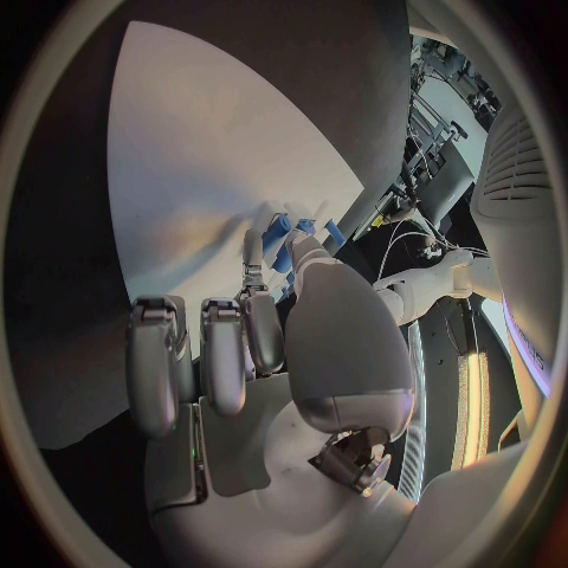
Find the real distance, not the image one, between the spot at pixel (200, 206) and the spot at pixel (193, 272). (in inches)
2.2
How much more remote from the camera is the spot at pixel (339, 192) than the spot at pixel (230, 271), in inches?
1.9
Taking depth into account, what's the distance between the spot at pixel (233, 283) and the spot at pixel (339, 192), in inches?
7.5
